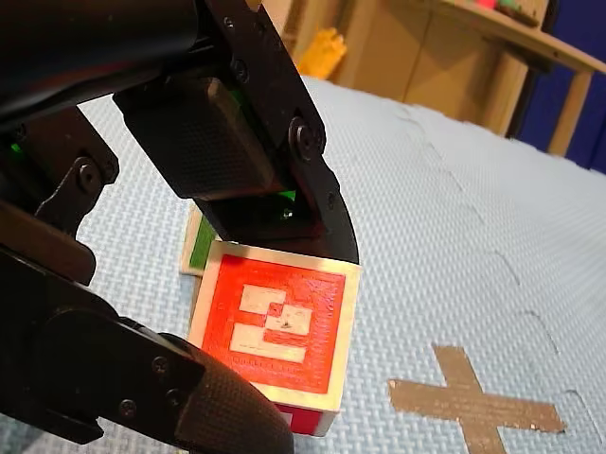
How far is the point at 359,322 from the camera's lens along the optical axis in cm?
21.8

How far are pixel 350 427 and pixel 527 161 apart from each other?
0.404 m

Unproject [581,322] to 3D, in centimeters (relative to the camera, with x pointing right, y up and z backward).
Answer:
(15.0, -3.1, -26.8)

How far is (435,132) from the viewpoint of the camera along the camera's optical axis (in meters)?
0.482

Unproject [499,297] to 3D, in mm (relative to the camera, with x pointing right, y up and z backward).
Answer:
(103, -18, -266)

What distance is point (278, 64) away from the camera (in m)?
0.118

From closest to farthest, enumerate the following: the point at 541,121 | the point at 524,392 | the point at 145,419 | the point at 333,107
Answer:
the point at 145,419 < the point at 524,392 < the point at 333,107 < the point at 541,121

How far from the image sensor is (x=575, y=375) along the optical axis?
8.80 inches

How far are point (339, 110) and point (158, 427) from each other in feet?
1.318

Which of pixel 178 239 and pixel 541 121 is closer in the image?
pixel 178 239

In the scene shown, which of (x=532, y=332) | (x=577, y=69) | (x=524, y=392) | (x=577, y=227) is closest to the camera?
(x=524, y=392)

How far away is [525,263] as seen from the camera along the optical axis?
30.8cm

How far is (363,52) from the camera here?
179.4cm

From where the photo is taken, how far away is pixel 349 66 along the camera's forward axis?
1.715m

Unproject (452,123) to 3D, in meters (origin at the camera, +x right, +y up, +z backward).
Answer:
(0.161, 0.116, -0.524)

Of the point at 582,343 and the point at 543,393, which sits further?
the point at 582,343

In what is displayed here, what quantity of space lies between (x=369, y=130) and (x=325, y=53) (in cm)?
136.0

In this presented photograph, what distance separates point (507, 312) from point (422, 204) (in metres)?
0.098

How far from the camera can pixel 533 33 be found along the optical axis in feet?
5.055

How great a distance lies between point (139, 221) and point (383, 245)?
10.8cm

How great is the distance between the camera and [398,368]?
199mm

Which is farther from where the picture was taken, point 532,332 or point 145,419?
point 532,332

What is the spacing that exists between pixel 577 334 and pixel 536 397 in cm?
6.8
